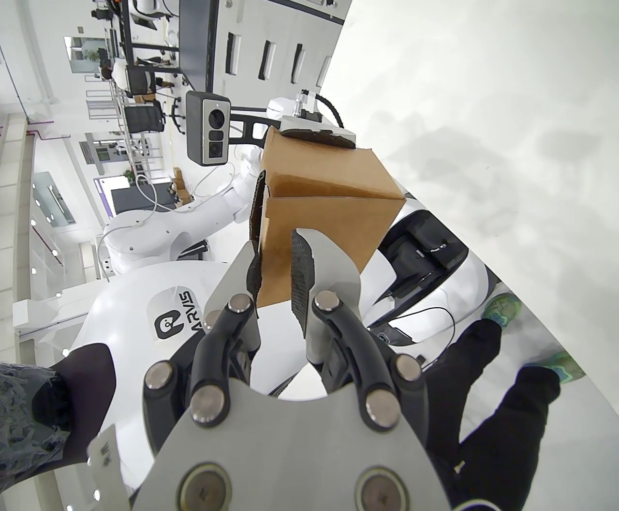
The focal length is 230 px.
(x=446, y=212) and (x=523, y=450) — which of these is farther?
(x=523, y=450)

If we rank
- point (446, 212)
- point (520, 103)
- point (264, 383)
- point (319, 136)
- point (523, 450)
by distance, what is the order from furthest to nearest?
point (523, 450) > point (446, 212) > point (520, 103) > point (264, 383) > point (319, 136)

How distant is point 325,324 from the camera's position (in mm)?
83

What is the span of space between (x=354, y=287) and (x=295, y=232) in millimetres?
44

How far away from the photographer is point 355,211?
0.439ft

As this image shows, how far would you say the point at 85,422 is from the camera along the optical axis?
25.0 cm

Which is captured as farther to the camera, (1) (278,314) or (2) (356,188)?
(1) (278,314)

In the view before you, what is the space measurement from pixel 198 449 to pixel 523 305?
4.428ft

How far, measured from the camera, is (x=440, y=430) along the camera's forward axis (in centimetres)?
57.5

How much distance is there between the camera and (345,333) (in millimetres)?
76

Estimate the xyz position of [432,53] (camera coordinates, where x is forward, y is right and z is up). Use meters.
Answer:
(0.430, 0.259, 0.388)

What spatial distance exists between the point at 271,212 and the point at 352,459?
100 mm

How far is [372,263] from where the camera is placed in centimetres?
58.5

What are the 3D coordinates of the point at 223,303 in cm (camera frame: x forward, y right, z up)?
(9.2, -3.1, -2.2)

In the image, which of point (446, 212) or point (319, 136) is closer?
point (319, 136)

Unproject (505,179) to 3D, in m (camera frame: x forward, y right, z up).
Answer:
(0.397, 0.369, 0.125)

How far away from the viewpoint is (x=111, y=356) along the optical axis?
0.26 metres

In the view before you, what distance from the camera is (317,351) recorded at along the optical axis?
8.9cm

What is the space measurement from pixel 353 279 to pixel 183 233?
0.47 metres

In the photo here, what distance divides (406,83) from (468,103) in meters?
0.14

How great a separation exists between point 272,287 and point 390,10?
0.66 m

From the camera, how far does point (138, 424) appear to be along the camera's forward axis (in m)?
0.24

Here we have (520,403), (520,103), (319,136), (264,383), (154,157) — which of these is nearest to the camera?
(319,136)
